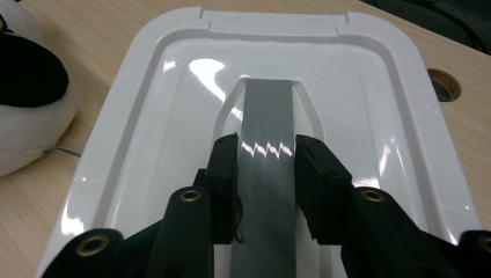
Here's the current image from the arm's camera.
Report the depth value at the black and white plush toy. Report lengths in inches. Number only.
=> 8.5
